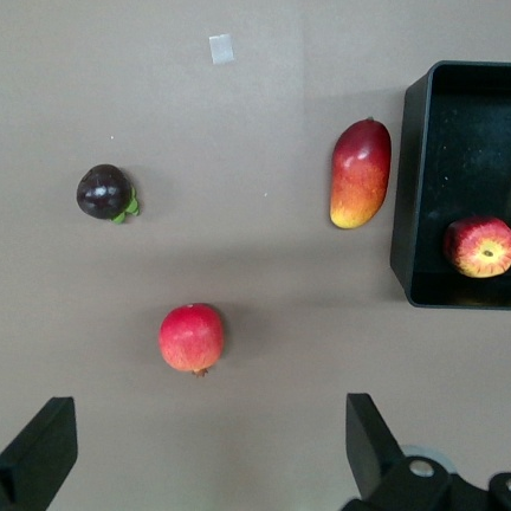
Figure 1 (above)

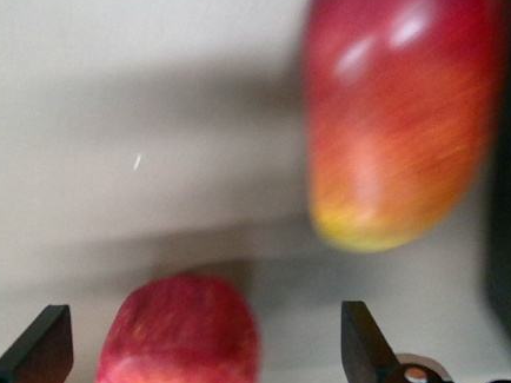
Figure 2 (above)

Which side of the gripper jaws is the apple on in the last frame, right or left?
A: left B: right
A
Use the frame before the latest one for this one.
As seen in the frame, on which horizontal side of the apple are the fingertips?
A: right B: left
B
